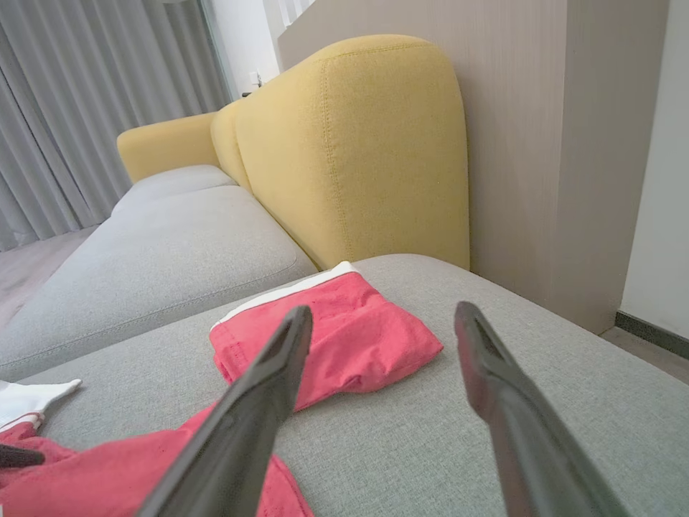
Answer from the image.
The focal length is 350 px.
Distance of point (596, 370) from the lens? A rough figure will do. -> 25 cm
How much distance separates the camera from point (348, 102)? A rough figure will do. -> 59 cm
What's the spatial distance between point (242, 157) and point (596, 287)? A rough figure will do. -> 137 cm
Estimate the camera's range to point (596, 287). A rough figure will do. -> 69 cm
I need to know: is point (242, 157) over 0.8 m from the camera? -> yes
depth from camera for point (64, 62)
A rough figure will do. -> 289 cm
